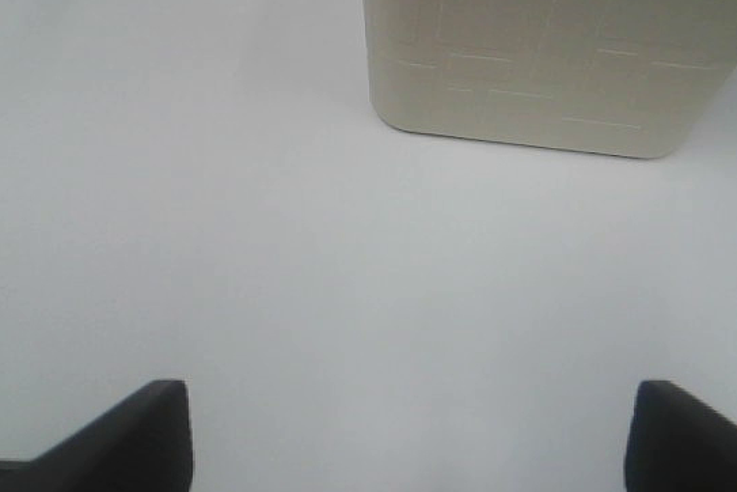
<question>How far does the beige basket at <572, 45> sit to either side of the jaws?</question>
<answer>Right by 3.8in.</answer>
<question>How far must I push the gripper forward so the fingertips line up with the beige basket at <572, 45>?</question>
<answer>~11.6in.</answer>
